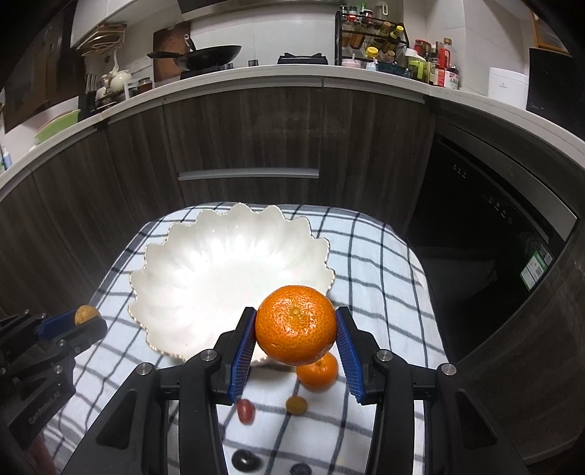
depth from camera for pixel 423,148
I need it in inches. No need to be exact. 26 in
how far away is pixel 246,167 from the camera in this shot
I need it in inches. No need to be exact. 31 in
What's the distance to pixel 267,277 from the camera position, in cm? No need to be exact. 34 cm
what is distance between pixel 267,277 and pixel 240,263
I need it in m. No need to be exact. 0.06 m
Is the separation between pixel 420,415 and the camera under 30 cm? yes
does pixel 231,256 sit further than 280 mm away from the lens yes
